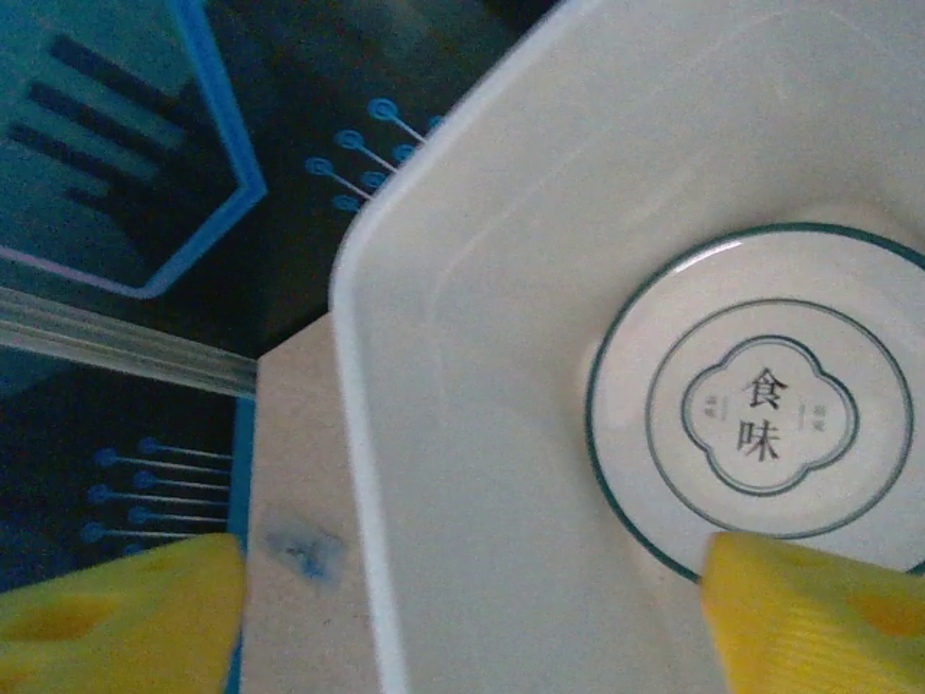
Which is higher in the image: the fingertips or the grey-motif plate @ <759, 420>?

the grey-motif plate @ <759, 420>

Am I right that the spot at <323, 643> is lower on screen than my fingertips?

yes

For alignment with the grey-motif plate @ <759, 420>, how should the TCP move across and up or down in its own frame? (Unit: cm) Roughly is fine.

14 right and 8 down

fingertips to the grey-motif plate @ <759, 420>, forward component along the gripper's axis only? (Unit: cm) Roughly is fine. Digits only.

17

